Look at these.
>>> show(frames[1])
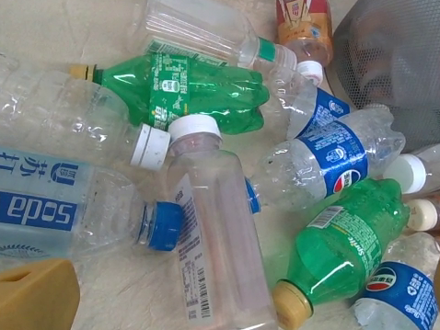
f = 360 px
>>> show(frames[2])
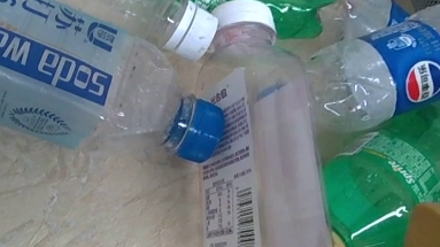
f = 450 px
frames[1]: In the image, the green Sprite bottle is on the right.
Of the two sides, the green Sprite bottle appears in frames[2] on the right.
